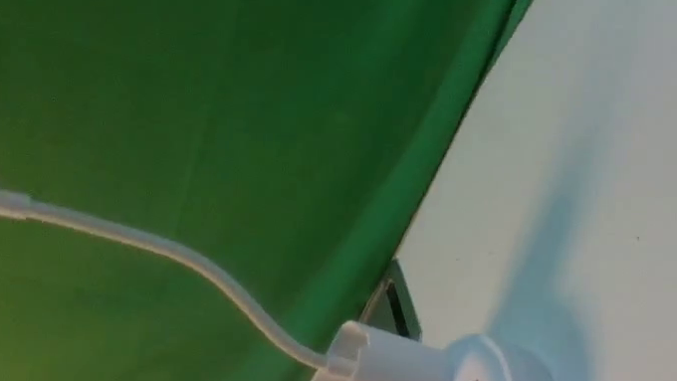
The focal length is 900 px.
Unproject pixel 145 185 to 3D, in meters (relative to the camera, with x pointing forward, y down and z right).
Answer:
(0.665, -0.003, -0.137)

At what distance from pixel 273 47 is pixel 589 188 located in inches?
10.29

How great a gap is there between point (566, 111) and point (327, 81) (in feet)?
0.627

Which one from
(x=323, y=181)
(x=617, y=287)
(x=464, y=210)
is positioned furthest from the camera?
(x=323, y=181)

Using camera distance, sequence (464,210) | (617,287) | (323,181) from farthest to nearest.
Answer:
(323,181) → (464,210) → (617,287)

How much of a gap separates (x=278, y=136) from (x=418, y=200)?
12.0 cm

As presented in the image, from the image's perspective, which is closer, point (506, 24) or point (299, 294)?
point (506, 24)

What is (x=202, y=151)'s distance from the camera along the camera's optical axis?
65.9cm

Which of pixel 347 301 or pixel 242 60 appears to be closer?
pixel 242 60

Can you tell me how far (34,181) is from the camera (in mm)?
653

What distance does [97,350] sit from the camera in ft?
2.386

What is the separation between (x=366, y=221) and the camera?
69.4 centimetres

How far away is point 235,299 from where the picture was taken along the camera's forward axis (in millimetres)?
476

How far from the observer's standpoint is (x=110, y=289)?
70.9 centimetres

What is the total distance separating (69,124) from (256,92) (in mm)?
128

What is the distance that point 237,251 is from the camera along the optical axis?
0.691 metres

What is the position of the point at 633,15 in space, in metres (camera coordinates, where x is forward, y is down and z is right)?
(0.489, -0.097, 0.163)

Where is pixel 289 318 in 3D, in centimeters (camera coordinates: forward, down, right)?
(71.8, 10.2, -3.9)

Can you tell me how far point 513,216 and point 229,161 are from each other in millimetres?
222

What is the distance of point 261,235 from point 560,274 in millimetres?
279

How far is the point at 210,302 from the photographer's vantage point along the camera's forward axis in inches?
28.37

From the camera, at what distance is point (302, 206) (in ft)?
2.238
